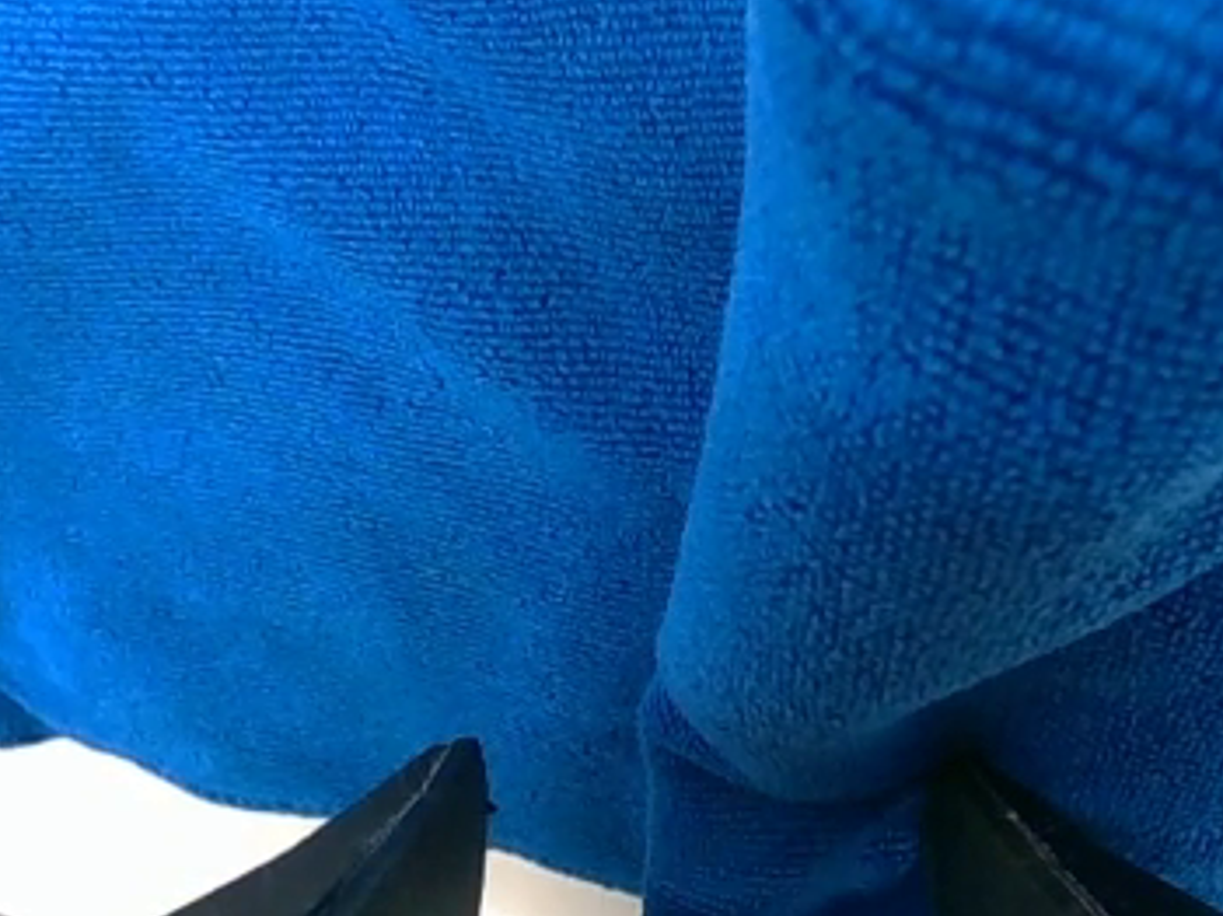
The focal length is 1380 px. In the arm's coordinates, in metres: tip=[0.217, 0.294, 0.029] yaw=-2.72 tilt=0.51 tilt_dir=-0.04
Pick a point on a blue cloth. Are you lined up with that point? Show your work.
Blue cloth: pixel (421, 78)
Going straight down, the gripper lands at: (703, 774)
Error right in the picture ~ -0.027 m
Error up in the picture ~ 0.070 m
Picture right, in the arm's axes = (cos(yaw), sin(yaw)) = (cos(-2.72), sin(-2.72)) = (-0.912, -0.409)
Picture up, in the arm's axes = (-sin(yaw), cos(yaw)) = (0.409, -0.912)
Move = error right * picture right + error up * picture up = -0.027 * (-0.912, -0.409) + 0.070 * (0.409, -0.912) = (0.053, -0.053) m
Target = tip + move = (0.217, 0.294) + (0.053, -0.053) = (0.270, 0.241) m
Length of the move = sqrt(0.053**2 + (-0.053)**2) = 0.075 m
Lined up (within 0.02 m)? 0.075 >= 0.02, so no
